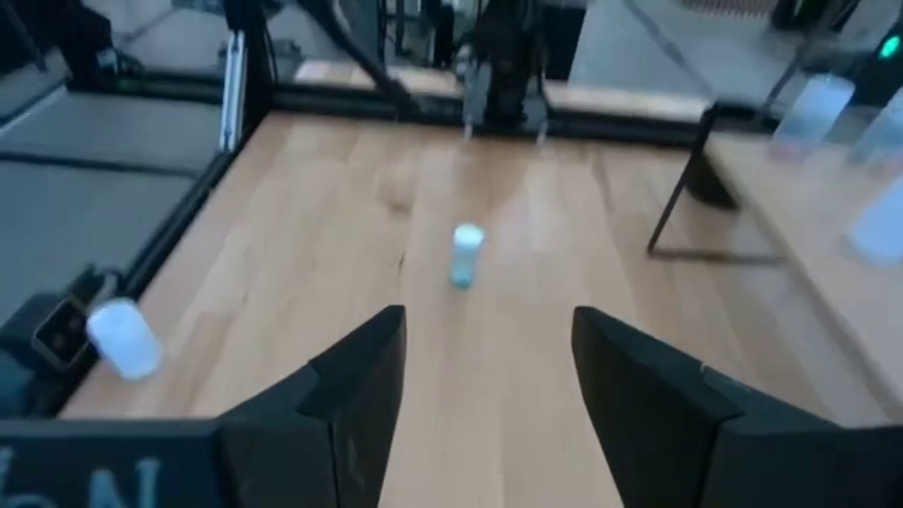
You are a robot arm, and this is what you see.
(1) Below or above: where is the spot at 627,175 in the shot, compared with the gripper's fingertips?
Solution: The spot at 627,175 appears above the gripper's fingertips in the shot.
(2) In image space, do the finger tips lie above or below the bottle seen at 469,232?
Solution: The finger tips appear below the bottle seen at 469,232 in the 2D image.
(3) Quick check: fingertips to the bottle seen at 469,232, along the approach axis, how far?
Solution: 311 millimeters along the approach axis.
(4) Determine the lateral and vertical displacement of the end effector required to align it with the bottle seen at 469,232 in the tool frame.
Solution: Move the gripper 5 millimeters to the right and 79 millimeters down.
